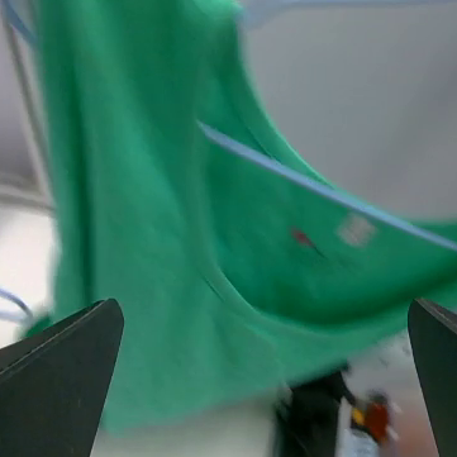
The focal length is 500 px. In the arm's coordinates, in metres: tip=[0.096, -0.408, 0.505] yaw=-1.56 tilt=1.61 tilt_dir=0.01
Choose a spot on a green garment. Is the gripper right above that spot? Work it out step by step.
Green garment: at (250, 284)
Spot straight below the gripper: below the picture
Error right in the picture ≈ 0.001 m
Error up in the picture ≈ 0.095 m
Picture right, in the arm's axes = (cos(yaw), sin(yaw)) = (cos(-1.56), sin(-1.56)) = (0.011, -1.000)
Picture up, in the arm's axes = (-sin(yaw), cos(yaw)) = (1.000, 0.011)
Move = error right * picture right + error up * picture up = 0.001 * (0.011, -1.000) + 0.095 * (1.000, 0.011) = (0.095, 0.000) m
Goal = tip + move = (0.096, -0.408) + (0.095, 0.000) = (0.191, -0.408) m
Length of the move = sqrt(0.095^2 + 0.000^2) = 0.095 m
Lined up (within 0.02 m)? 0.095 >= 0.02, so no
